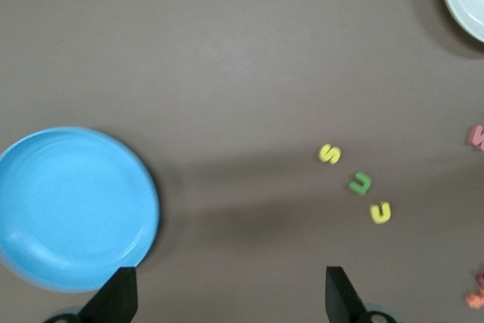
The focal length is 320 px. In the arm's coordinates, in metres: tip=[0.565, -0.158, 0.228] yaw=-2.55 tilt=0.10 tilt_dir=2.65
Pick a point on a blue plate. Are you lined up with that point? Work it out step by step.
Blue plate: at (72, 208)
Spot straight below the gripper: (235, 169)
Gap right in the picture ~ -0.202 m
Gap up in the picture ~ -0.043 m
Picture right, in the arm's axes = (cos(yaw), sin(yaw)) = (cos(-2.55), sin(-2.55)) = (-0.830, -0.558)
Picture up, in the arm's axes = (-sin(yaw), cos(yaw)) = (0.558, -0.830)
Move = gap right * picture right + gap up * picture up = -0.202 * (-0.830, -0.558) + (-0.043) * (0.558, -0.830) = (0.144, 0.148) m
New position = tip + move = (0.565, -0.158) + (0.144, 0.148) = (0.709, -0.010) m
Distance to move = sqrt(0.144**2 + 0.148**2) = 0.206 m
Lined up (within 0.02 m)? 0.206 >= 0.02, so no
